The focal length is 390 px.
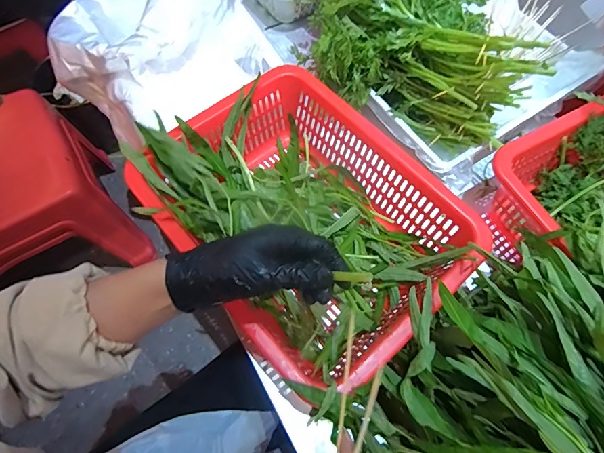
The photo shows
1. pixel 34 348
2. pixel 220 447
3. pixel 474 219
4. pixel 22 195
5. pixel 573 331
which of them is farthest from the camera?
pixel 22 195

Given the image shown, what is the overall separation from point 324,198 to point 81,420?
85.4 centimetres

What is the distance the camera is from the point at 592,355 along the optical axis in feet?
1.009

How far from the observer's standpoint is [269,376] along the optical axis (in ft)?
1.476

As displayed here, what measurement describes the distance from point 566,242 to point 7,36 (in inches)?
54.34

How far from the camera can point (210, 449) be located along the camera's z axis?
1.609 feet

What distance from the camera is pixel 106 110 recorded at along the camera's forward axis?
64.7 centimetres

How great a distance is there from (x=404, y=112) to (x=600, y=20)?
0.400 m

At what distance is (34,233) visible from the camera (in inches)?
31.26

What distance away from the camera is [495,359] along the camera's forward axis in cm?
31.1

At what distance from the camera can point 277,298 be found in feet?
1.580

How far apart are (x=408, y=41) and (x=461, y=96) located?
102 mm

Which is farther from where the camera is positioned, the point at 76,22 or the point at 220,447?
the point at 76,22

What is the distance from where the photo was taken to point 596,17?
0.649m

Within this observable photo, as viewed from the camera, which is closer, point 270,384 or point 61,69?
point 270,384

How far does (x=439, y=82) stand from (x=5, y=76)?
4.160 feet

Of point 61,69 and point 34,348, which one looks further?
point 61,69

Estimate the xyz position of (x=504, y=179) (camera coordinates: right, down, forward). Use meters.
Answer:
(0.250, -0.058, 0.478)

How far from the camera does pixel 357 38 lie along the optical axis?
512mm

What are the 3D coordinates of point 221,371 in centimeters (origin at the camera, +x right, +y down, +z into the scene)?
(-11.8, 21.3, 56.5)

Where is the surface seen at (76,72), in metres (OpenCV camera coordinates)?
(-0.339, -0.232, 0.581)

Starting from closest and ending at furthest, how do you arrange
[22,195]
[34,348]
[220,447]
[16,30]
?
[34,348] → [220,447] → [22,195] → [16,30]

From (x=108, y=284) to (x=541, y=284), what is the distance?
365 millimetres
